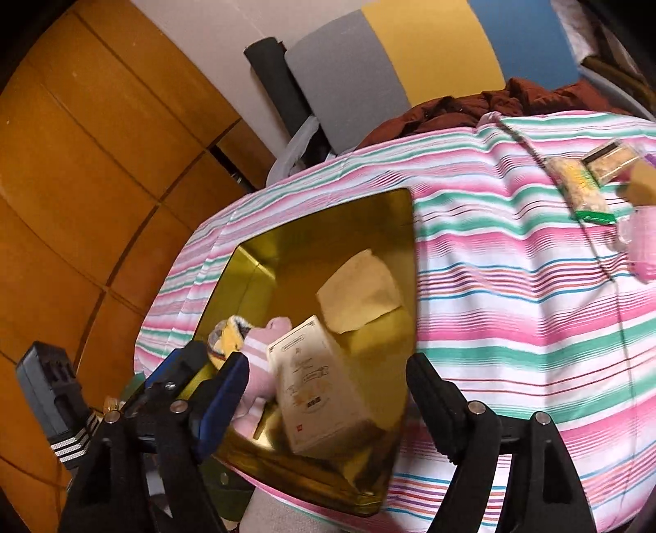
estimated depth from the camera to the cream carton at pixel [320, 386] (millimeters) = 154
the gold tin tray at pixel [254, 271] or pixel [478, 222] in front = pixel [478, 222]
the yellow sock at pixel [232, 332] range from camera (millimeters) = 249
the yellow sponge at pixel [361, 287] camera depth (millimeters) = 221
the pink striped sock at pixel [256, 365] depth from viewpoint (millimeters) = 208
